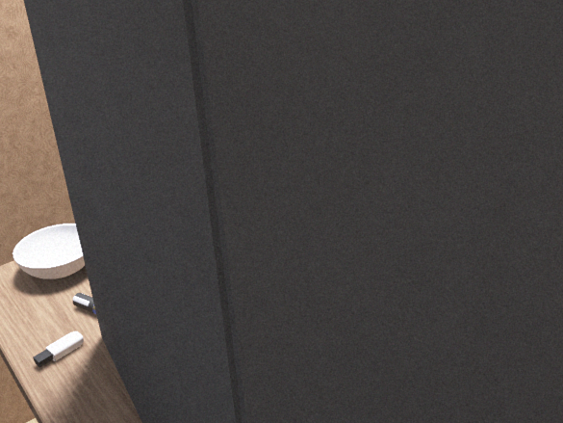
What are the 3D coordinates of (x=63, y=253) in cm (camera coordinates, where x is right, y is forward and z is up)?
(-32.2, 99.2, -6.3)

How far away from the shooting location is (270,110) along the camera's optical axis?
0.922 feet

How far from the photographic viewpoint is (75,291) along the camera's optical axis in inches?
36.00

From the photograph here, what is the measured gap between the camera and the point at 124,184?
0.443 m

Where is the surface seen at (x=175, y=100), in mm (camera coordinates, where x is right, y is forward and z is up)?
(-46, 293, 49)

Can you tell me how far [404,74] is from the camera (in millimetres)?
308

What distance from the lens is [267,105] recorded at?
10.99 inches

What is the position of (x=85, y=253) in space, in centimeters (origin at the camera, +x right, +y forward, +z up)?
(-21.8, 74.3, -4.7)

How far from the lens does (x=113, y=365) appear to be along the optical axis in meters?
0.782

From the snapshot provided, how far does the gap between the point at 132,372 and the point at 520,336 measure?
0.382 metres

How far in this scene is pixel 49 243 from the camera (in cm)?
99.4

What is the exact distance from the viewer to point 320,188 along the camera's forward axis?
31.2 cm

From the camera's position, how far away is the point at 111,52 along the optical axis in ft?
1.224
